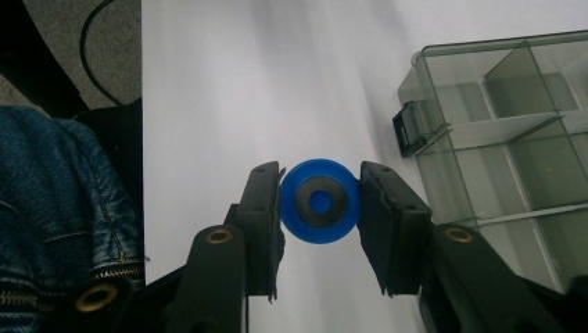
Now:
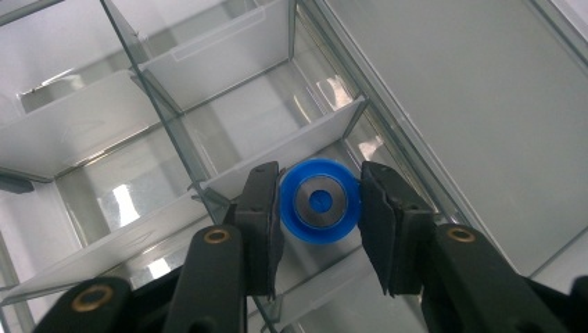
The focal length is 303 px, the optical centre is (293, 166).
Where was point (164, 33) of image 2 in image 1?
[499, 83]
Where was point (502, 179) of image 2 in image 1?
out of view
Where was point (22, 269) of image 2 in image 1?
hidden
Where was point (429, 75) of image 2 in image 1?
out of view
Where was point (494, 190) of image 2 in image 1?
out of view
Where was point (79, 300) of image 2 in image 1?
on the gripper
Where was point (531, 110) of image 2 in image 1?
out of view
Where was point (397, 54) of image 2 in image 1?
out of view
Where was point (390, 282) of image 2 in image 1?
on the gripper
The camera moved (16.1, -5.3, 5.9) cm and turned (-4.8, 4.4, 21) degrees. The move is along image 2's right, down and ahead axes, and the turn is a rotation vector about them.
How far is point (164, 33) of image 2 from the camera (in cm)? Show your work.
In image 1: (499, 83)
Lens distortion: small
With the camera's turn undone = (499, 83) rotated by (4.8, -4.4, -21) degrees = (427, -5)
Parallax in x = 427 − 164 = 263 px
Pixels from centre = 427 − 293 = 134 px
Depth = (focal length × move right − pixels from centre × move ahead) / parallax = (303 × 16.1 − 134 × 5.9) / 263 = (4878.3 − 790.6) / 263 = 4087.7 / 263 = 15.5 cm
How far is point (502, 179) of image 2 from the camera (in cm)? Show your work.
In image 1: out of view, so can't triangulate
Estimated depth ≈ 14.1 cm
